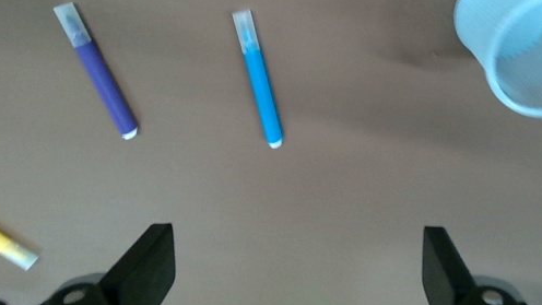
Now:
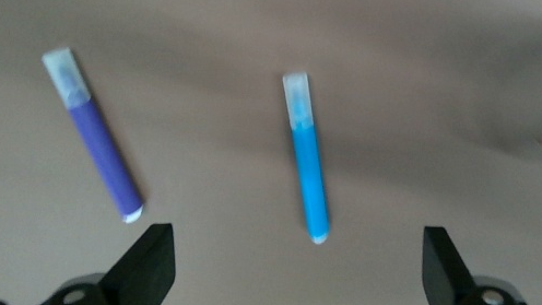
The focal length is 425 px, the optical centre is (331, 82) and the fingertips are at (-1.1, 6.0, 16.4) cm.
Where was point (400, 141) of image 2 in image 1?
[329, 60]
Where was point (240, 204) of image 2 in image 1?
[212, 121]
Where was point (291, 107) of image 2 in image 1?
[241, 35]
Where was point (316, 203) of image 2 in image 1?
[269, 115]
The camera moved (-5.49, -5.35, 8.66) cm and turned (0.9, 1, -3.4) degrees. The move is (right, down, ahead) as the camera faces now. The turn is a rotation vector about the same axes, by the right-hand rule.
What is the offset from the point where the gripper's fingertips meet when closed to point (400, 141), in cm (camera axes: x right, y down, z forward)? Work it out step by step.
Match in image 1: (329, 60)
Lens distortion: small
Corrected for the turn = (329, 60) rotated by (-0.9, -1, 3.4) degrees = (323, 66)
Parallax in x = 323 − 400 = -77 px
Pixels from centre = 323 − 331 = -8 px
Depth = (focal length × move right − pixels from centre × move ahead) ÷ parallax = (425 × (-5.49) − (-8) × 8.66) ÷ (-77) = (-2333.25 − (-69.28)) ÷ (-77) = -2263.97 ÷ (-77) = 29.4 cm
Right of the camera = (x − centre x) × depth ÷ focal length = (400 − 331) × 29.4 ÷ 425 = 4.8 cm
Down from the camera = (y − centre y) × depth ÷ focal length = (141 − 82) × 29.4 ÷ 425 = 4.1 cm
From the fingertips = (right, down, depth) − fingertips = (4.8, 4.1, 29.4) − (-1.1, 6.0, 16.4) = (5.9, -1.9, 13.0) cm
Would closing now pinch that exact spot? no
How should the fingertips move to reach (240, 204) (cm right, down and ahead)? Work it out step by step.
Match in image 1: (212, 121)
Lens distortion: small
Corrected for the turn = (212, 121) rotated by (-0.9, -1, 3.4) degrees = (201, 121)
Parallax in y = 121 − 204 = -83 px
Pixels from centre = 121 − 82 = 39 px
Depth = (focal length × move down − pixels from centre × move ahead) ÷ parallax = (425 × (-5.35) − 39 × 8.66) ÷ (-83) = (-2273.75 − 337.74) ÷ (-83) = -2611.49 ÷ (-83) = 31.5 cm
Right of the camera = (x − centre x) × depth ÷ focal length = (240 − 331) × 31.5 ÷ 425 = -6.7 cm
Down from the camera = (y − centre y) × depth ÷ focal length = (204 − 82) × 31.5 ÷ 425 = 9.0 cm
From the fingertips = (right, down, depth) − fingertips = (-6.7, 9.0, 31.5) − (-1.1, 6.0, 16.4) = (-5.6, 3.0, 15.1) cm
Would closing now pinch that exact spot? no
